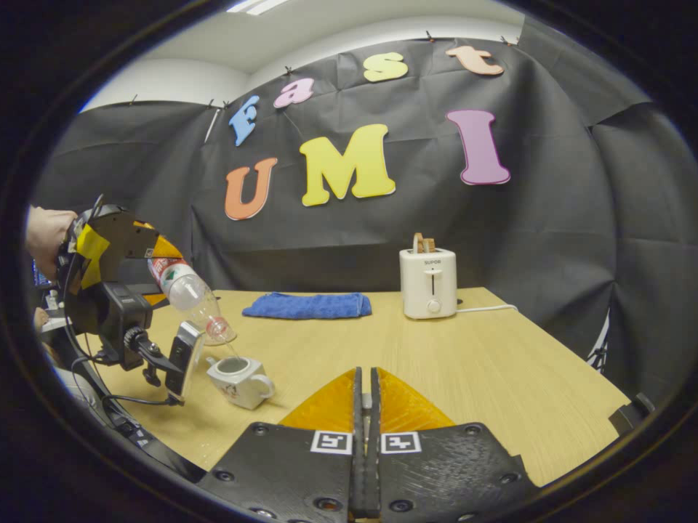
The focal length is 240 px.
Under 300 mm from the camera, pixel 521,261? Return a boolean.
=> false
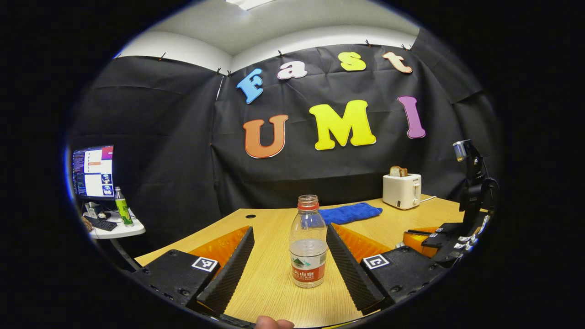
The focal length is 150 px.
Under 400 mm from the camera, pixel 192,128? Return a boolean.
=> false
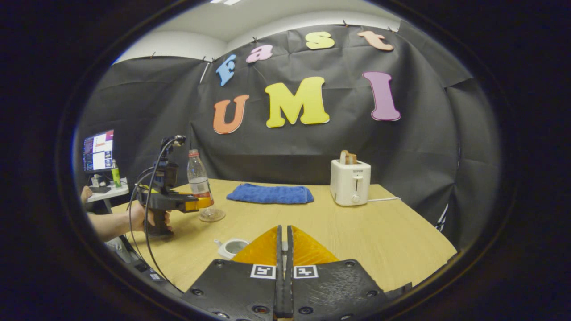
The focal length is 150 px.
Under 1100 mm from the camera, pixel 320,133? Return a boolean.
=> true
